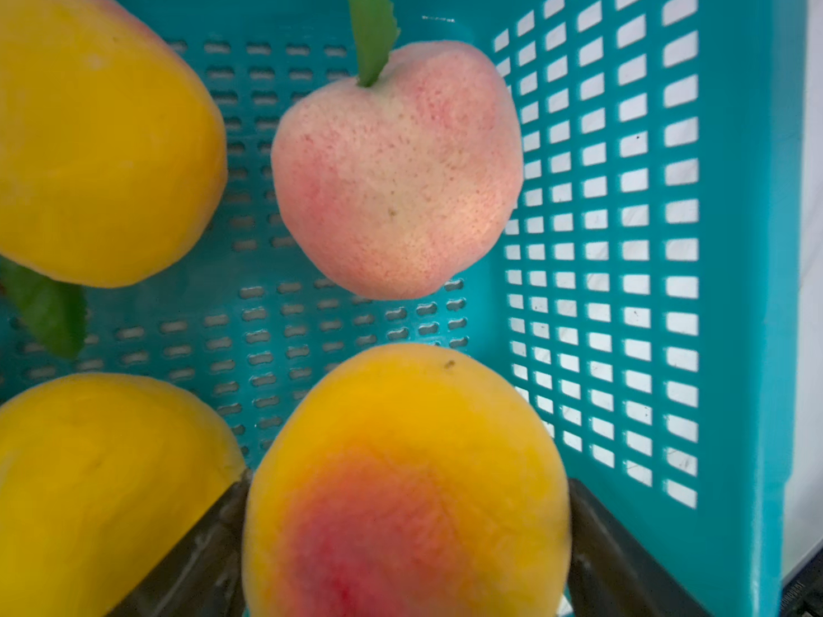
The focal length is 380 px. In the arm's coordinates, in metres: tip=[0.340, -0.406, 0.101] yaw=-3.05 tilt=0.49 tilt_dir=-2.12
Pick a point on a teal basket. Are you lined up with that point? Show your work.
Teal basket: pixel (627, 303)
Where the gripper would land: (345, 389)
Offset right in the picture ≈ 0.085 m
Offset up in the picture ≈ 0.040 m
Picture right, in the arm's axes = (cos(yaw), sin(yaw)) = (cos(-3.05), sin(-3.05)) = (-0.996, -0.091)
Picture up, in the arm's axes = (-sin(yaw), cos(yaw)) = (0.091, -0.996)
Move = offset right * picture right + offset up * picture up = 0.085 * (-0.996, -0.091) + 0.040 * (0.091, -0.996) = (-0.081, -0.048) m
Target = tip + move = (0.340, -0.406) + (-0.081, -0.048) = (0.259, -0.454) m
Distance to move = sqrt((-0.081)^2 + (-0.048)^2) = 0.094 m
Lined up (within 0.02 m)? 0.094 >= 0.02, so no
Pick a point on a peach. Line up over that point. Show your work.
Peach: pixel (396, 159)
Where the gripper would land: (345, 389)
Offset right in the picture ≈ 0.001 m
Offset up in the picture ≈ 0.078 m
Picture right, in the arm's axes = (cos(yaw), sin(yaw)) = (cos(-3.05), sin(-3.05)) = (-0.996, -0.091)
Picture up, in the arm's axes = (-sin(yaw), cos(yaw)) = (0.091, -0.996)
Move = offset right * picture right + offset up * picture up = 0.001 * (-0.996, -0.091) + 0.078 * (0.091, -0.996) = (0.006, -0.078) m
Target = tip + move = (0.340, -0.406) + (0.006, -0.078) = (0.346, -0.484) m
Distance to move = sqrt(0.006^2 + (-0.078)^2) = 0.078 m
Already lined up (within 0.02 m)? 0.078 >= 0.02, so no
